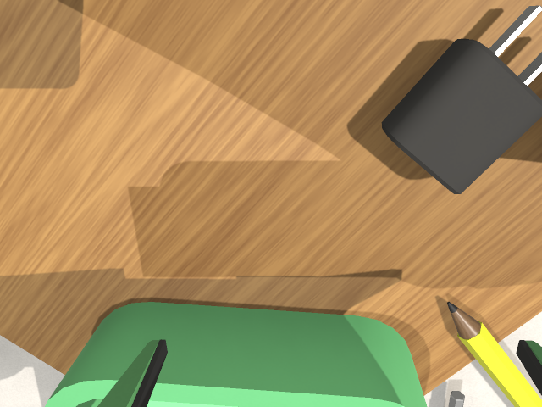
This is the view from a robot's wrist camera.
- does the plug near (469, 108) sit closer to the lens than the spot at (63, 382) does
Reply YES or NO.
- YES
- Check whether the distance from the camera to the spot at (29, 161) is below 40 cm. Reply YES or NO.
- YES
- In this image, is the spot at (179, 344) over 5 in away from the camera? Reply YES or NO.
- YES
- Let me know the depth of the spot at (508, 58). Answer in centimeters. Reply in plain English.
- The spot at (508, 58) sits 13.6 cm from the camera.
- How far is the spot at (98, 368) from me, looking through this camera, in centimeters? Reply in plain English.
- In this image, the depth of the spot at (98, 368) is roughly 15.0 cm.
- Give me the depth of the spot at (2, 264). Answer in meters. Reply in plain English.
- The spot at (2, 264) lies at roughly 0.181 m from the camera.
